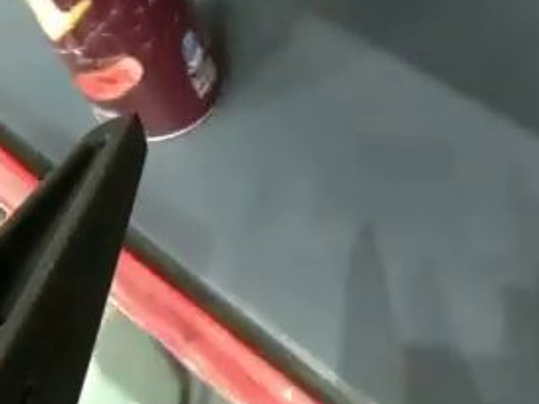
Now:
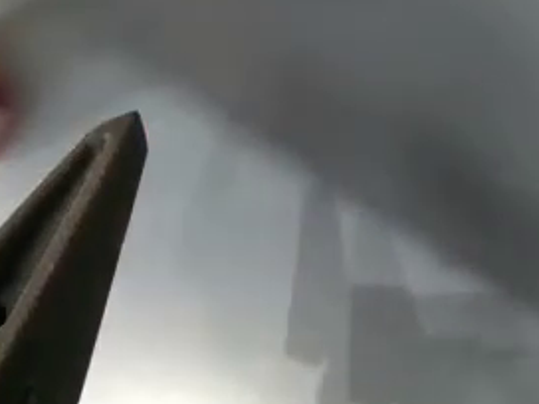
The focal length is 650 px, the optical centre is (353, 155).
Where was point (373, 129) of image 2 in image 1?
[506, 46]
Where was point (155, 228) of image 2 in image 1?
[315, 117]
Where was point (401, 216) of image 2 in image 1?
[531, 118]
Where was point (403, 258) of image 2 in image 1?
[533, 151]
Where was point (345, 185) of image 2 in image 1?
[481, 90]
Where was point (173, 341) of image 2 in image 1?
[331, 206]
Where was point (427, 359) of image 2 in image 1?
out of view
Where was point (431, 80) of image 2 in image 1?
out of view
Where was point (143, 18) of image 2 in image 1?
out of view
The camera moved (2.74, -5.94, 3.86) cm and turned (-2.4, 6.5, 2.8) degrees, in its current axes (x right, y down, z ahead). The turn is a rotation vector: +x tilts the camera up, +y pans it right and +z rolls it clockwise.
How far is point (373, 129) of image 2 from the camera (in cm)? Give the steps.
Same point in image 1: (506, 46)
Lens distortion: small
Without the rotation = (506, 46) rotated by (2.4, -6.5, -2.8) degrees = (425, 15)
Parallax in y = 15 - 129 = -114 px
Pixels from centre = 15 - 155 = -140 px
Depth = (focal length * move down - pixels from centre * move ahead) / parallax = (650 * (-5.94) - (-140) * 3.86) / (-114) = (-3861 - (-540.4)) / (-114) = -3320.6 / (-114) = 29.1 cm
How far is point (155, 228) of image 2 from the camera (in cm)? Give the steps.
Same point in image 1: (315, 117)
Lens distortion: small
Without the rotation = (315, 117) rotated by (2.4, -6.5, -2.8) degrees = (237, 93)
Parallax in y = 93 - 228 = -135 px
Pixels from centre = 93 - 155 = -62 px
Depth = (focal length * move down - pixels from centre * move ahead) / parallax = (650 * (-5.94) - (-62) * 3.86) / (-135) = (-3861 - (-239.32)) / (-135) = -3621.68 / (-135) = 26.8 cm
